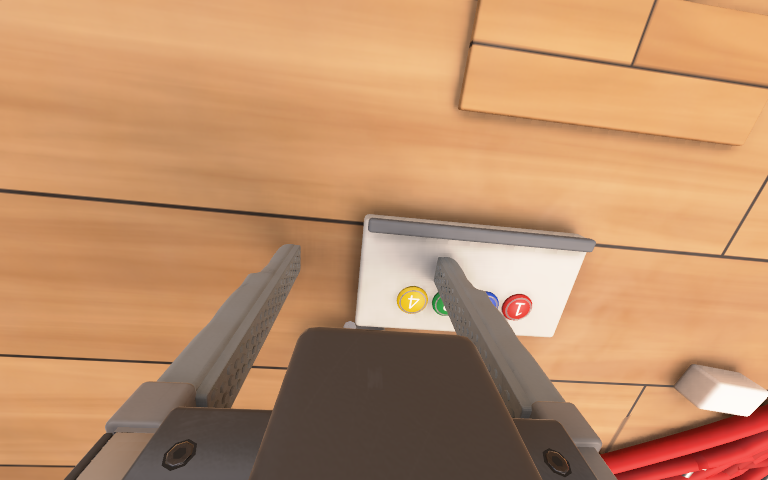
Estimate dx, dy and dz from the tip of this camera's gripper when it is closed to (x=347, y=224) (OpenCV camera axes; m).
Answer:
(-0.014, -0.024, 0.005)

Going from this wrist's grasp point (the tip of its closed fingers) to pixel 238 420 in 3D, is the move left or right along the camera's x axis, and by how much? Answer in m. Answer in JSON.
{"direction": "left", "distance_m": 0.019}

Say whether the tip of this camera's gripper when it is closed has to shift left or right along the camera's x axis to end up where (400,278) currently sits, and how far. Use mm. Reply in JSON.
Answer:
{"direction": "right", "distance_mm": 19}

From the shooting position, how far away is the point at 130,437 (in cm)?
5.6

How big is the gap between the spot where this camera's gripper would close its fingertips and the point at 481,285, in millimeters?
73

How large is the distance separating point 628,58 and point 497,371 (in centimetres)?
17.0

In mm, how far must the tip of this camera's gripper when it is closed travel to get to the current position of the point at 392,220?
31

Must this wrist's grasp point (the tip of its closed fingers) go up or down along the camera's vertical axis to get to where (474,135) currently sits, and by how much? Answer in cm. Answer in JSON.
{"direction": "up", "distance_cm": 7.3}

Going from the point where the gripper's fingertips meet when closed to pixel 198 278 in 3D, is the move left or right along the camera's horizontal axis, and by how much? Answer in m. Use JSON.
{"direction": "left", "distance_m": 0.112}

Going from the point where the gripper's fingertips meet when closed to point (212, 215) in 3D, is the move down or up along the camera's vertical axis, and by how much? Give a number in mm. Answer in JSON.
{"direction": "up", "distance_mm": 29}

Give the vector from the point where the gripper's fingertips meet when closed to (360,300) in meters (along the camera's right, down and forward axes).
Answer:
(-0.006, 0.024, 0.009)

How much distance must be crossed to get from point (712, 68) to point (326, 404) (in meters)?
0.238

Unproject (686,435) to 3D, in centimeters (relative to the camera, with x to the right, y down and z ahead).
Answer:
(27.5, 17.8, 25.3)

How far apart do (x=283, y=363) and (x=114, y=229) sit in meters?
0.138

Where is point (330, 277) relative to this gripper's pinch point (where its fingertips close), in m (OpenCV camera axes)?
(-0.027, 0.011, 0.018)

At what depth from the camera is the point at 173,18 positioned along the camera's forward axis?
0.132 m

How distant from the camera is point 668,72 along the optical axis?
0.478ft

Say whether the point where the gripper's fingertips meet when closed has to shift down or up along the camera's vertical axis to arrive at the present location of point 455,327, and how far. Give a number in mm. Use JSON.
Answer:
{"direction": "down", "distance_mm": 26}

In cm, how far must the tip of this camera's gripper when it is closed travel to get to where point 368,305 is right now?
3.0

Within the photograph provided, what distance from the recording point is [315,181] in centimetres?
16.3
